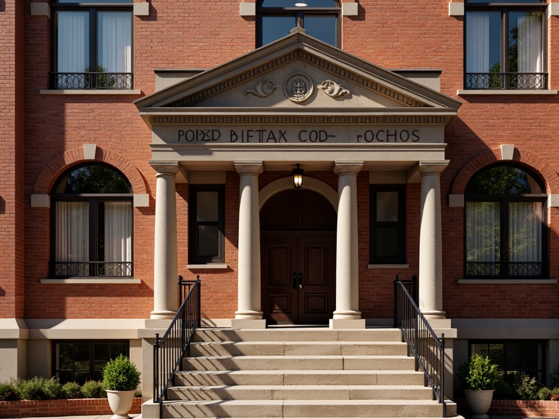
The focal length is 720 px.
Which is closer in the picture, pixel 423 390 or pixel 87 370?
pixel 423 390

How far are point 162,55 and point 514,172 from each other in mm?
8073

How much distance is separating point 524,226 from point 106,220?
9.12 meters

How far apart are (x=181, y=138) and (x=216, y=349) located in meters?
4.06

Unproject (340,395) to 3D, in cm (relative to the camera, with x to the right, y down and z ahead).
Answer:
(105, 317, 1232)

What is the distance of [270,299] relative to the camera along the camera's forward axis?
1583 centimetres

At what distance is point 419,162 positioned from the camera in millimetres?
13829

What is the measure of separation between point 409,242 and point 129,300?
6.07 m

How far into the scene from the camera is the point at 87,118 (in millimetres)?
15490

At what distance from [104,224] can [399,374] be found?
7146 millimetres

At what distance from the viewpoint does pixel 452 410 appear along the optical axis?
1192 centimetres

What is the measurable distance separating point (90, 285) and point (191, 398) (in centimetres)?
424

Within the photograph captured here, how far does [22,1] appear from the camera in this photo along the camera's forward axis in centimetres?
1560

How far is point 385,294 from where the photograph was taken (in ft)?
50.3

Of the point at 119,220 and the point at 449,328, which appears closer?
the point at 449,328

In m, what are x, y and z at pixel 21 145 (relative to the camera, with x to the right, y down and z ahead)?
(-5.50, -1.38, 15.47)

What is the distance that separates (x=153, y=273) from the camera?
15370 mm

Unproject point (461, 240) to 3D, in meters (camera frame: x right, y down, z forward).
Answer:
(3.90, 0.67, 15.32)

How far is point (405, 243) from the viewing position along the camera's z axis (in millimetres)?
15515

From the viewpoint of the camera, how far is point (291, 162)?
14038 millimetres
